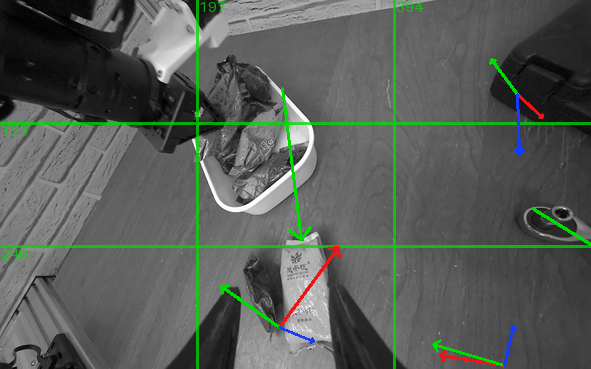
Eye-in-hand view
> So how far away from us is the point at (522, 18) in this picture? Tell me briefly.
276 millimeters, roughly.
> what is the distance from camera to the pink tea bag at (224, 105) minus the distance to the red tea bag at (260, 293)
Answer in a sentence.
The gap is 74 millimeters.
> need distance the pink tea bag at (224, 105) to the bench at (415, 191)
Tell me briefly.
About 279 millimeters, straight-line.
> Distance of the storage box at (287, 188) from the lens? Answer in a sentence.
I'd say 280 millimeters.
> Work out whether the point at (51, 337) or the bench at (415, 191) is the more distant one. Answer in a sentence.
It would be the point at (51, 337).
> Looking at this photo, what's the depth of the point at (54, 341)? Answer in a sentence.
The camera is 379 millimeters from the point at (54, 341).
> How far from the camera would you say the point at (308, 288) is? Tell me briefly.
Estimated at 225 millimeters.
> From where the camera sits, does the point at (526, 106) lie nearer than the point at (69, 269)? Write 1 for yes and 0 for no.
1
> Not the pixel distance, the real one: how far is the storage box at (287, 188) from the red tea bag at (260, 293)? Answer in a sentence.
They're about 123 millimeters apart.
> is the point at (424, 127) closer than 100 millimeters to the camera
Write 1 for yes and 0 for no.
0
